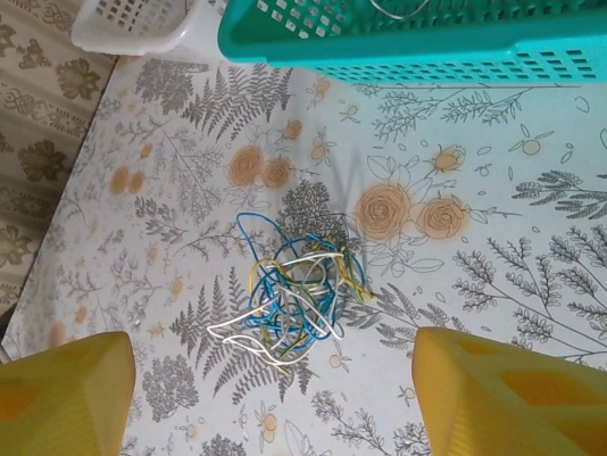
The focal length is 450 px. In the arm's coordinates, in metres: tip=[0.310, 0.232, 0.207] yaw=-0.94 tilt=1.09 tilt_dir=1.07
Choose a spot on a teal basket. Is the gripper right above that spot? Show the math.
Teal basket: pixel (379, 35)
Going straight down, the gripper lands at: (511, 384)
Offset right in the image ≈ 0.006 m (measured in the arm's xy plane; from this camera angle, the point appears left of the landing spot)
Offset up in the image ≈ 0.152 m
Image right, in the arm's axes = (cos(yaw), sin(yaw)) = (cos(-0.94), sin(-0.94)) = (0.590, -0.808)
Image up, in the arm's axes = (-sin(yaw), cos(yaw)) = (0.808, 0.590)
Move = offset right · image right + offset up · image up = 0.006 · (0.590, -0.808) + 0.152 · (0.808, 0.590) = (0.126, 0.085) m
Target = tip + move = (0.310, 0.232) + (0.126, 0.085) = (0.436, 0.317) m
Length of the move = √(0.126² + 0.085²) = 0.152 m
Lined up (within 0.02 m)? 0.152 ≥ 0.02, so no
